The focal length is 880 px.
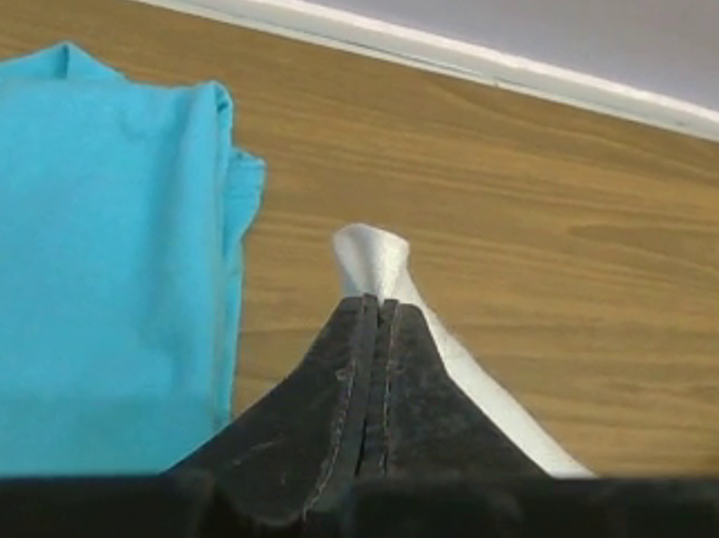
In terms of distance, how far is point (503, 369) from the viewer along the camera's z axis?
0.35m

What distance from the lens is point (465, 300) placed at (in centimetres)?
35.6

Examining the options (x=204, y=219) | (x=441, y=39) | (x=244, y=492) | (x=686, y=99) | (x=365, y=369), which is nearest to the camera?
(x=244, y=492)

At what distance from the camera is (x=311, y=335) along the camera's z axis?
0.33m

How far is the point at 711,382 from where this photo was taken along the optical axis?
386mm

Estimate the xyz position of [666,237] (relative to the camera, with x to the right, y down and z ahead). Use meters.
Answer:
(0.148, -0.015, 0.410)

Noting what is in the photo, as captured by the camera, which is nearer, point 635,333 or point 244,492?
point 244,492

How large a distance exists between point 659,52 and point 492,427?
382mm

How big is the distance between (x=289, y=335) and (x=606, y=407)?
13.7 centimetres

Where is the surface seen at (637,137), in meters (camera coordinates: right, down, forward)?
(0.140, -0.066, 0.430)

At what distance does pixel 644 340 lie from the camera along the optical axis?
381 mm

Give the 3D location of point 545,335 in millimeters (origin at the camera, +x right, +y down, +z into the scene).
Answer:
(78, 28, 363)

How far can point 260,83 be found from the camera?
1.180 feet

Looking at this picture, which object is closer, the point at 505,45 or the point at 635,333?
the point at 635,333

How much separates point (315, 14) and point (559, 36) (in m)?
0.12

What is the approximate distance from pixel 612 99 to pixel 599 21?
51mm

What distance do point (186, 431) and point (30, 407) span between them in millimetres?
46

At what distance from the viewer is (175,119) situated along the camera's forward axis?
312mm

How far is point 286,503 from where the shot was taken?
0.07 m

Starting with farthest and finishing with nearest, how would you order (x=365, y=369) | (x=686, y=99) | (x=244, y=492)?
(x=686, y=99) > (x=365, y=369) > (x=244, y=492)

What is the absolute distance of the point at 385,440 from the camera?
0.09 m

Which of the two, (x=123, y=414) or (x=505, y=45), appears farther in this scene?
(x=505, y=45)

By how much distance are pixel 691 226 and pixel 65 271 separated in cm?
29.1
